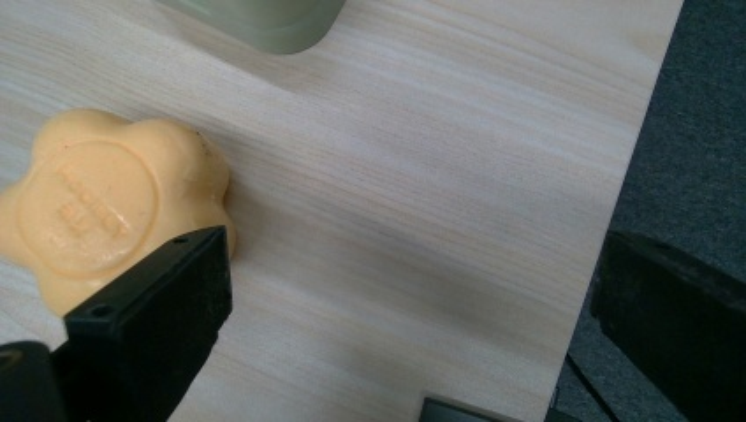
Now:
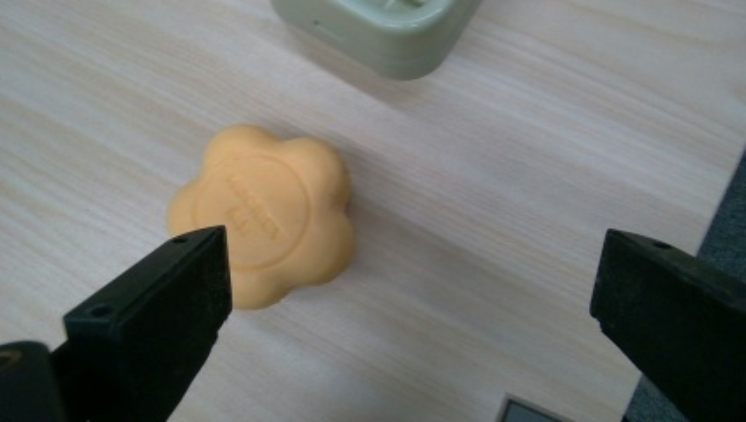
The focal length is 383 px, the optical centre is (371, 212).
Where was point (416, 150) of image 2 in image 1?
[304, 129]
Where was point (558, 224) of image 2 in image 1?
[464, 197]
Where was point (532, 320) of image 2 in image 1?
[444, 306]
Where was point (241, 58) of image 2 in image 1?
[104, 43]
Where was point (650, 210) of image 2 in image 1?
[560, 173]
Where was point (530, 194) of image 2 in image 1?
[432, 167]
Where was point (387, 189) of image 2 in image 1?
[275, 174]
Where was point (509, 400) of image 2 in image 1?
[425, 398]
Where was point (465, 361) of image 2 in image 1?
[374, 359]
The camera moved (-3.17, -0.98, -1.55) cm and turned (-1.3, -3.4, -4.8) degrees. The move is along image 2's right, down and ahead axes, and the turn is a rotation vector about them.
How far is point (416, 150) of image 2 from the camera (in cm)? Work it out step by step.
Same point in image 1: (304, 129)
Lens distortion: small
With the camera's turn undone = (304, 129) rotated by (1.3, 3.4, 4.8) degrees = (334, 116)
Disparity in x = 334 − 416 = -82 px
Pixels from centre = 334 − 371 = -37 px
Depth = (focal length × move right − pixels from centre × move ahead) ÷ disparity = (383 × (-3.17) − (-37) × (-1.55)) ÷ (-82) = (-1214.11 − 57.35) ÷ (-82) = -1271.46 ÷ (-82) = 15.5 cm
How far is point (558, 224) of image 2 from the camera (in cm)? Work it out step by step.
Same point in image 1: (464, 197)
Lens distortion: small
With the camera's turn undone = (464, 197) rotated by (1.3, 3.4, 4.8) degrees = (490, 197)
Disparity in x = 490 − 558 = -68 px
Pixels from centre = 490 − 371 = 119 px
Depth = (focal length × move right − pixels from centre × move ahead) ÷ disparity = (383 × (-3.17) − 119 × (-1.55)) ÷ (-68) = (-1214.11 − (-184.45)) ÷ (-68) = -1029.66 ÷ (-68) = 15.1 cm
